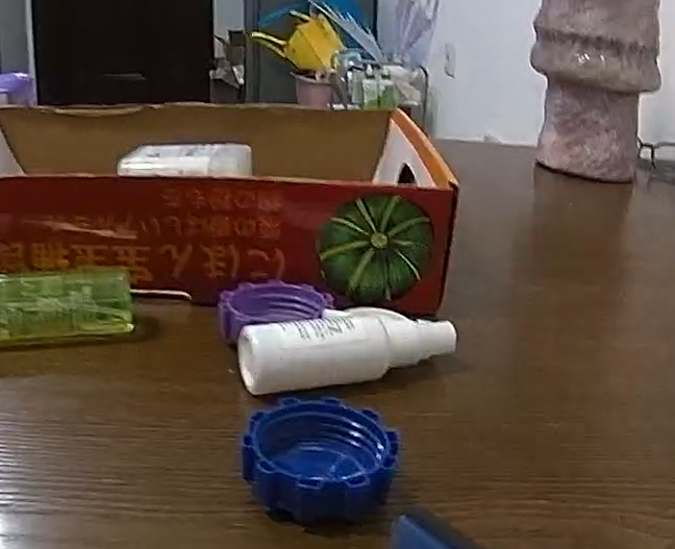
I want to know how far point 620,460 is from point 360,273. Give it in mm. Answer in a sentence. My estimate is 163 millimeters.
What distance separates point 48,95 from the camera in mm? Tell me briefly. Approximately 4730 millimeters.
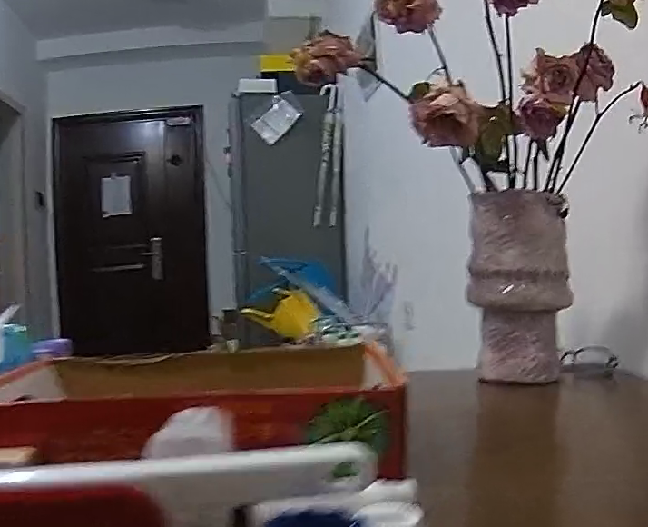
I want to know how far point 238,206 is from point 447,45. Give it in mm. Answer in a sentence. My estimate is 1818 millimeters.
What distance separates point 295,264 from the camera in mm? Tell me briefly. Approximately 3049 millimeters.
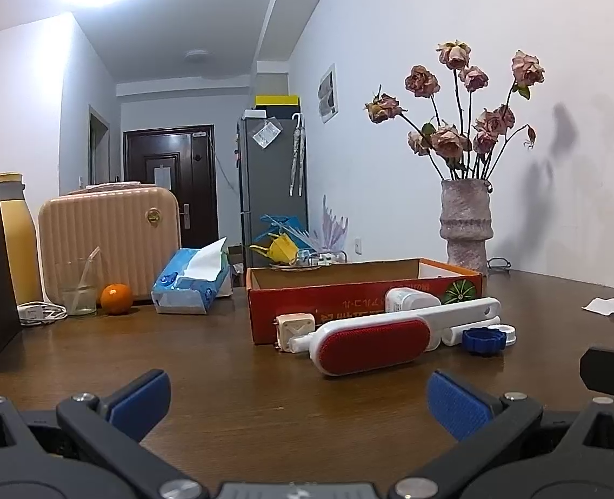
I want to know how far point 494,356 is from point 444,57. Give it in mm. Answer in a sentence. My estimate is 679 millimeters.
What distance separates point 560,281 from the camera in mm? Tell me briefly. Approximately 781 millimeters.
